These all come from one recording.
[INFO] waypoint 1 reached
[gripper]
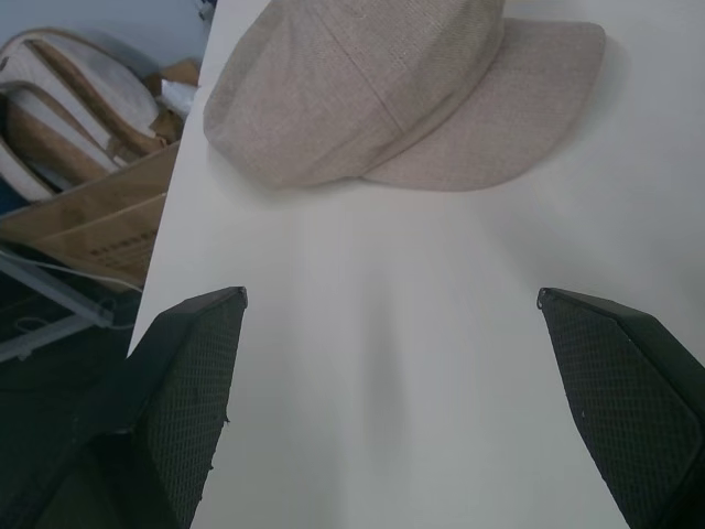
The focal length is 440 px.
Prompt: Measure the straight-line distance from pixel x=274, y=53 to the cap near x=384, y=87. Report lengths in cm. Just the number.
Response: 7.4

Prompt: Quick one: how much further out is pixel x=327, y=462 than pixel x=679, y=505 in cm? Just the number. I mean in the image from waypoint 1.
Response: 13.6

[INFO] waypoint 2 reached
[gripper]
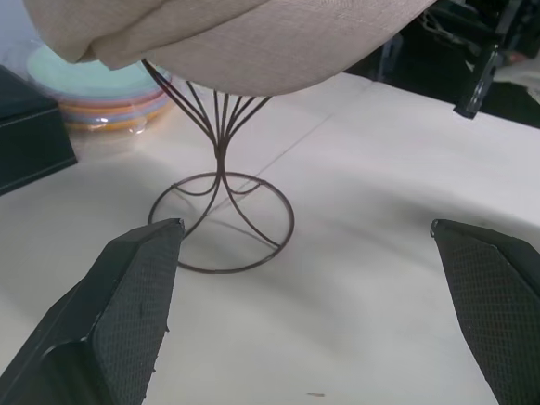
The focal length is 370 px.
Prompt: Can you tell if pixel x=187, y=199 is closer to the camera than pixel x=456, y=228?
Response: no

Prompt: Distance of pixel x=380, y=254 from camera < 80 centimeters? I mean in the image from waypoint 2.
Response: yes

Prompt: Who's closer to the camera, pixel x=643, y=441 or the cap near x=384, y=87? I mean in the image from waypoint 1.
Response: pixel x=643, y=441

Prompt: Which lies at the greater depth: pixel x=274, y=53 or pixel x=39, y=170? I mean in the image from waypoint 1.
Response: pixel x=39, y=170

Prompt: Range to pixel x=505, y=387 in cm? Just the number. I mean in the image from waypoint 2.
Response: 7.1

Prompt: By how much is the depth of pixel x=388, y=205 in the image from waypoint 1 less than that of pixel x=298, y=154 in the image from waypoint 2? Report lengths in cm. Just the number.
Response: 20.9

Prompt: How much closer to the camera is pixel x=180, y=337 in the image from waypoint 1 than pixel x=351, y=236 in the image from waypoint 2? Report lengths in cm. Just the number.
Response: 30.3

